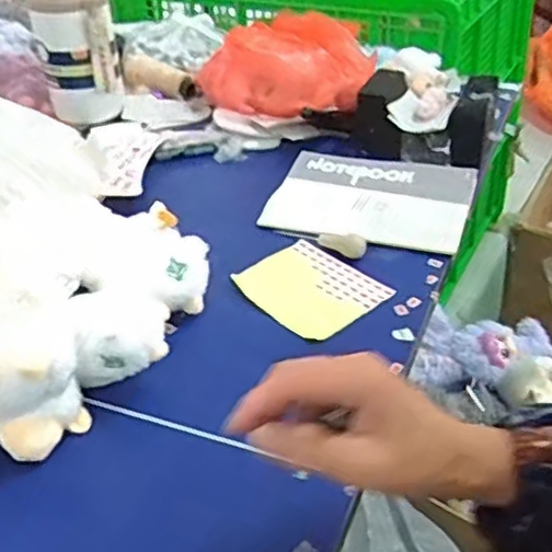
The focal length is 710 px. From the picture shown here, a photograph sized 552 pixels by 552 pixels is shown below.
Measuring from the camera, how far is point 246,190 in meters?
0.755

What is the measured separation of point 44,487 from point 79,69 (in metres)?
0.577

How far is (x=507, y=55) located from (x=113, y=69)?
2.676ft

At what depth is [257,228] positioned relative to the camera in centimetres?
70.9

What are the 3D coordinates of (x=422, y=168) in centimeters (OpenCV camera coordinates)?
(15.8, -11.7, 75.5)

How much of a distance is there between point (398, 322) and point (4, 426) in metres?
0.302

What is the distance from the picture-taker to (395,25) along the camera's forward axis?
3.426ft

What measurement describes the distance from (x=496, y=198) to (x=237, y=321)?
1.221 m

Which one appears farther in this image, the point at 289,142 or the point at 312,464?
the point at 289,142

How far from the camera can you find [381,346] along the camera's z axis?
0.554 m

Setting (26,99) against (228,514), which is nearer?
(228,514)

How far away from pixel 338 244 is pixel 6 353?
33.0cm

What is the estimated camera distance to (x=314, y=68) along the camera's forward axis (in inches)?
33.83

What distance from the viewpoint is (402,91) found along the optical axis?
0.852 meters

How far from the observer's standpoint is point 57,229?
515 millimetres

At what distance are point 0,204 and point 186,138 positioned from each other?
0.419m

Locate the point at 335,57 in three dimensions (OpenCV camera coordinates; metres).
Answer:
(0.075, -0.275, 0.881)

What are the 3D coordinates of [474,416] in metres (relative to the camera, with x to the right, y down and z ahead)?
(0.237, 0.167, 0.834)

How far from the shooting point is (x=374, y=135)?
82.0 cm

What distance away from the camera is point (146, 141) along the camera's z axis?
2.868ft

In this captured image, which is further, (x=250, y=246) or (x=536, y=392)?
(x=536, y=392)

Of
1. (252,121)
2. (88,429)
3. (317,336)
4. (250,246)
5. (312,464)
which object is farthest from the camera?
(252,121)

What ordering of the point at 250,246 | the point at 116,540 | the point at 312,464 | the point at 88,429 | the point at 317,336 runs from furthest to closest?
the point at 250,246 → the point at 317,336 → the point at 88,429 → the point at 116,540 → the point at 312,464
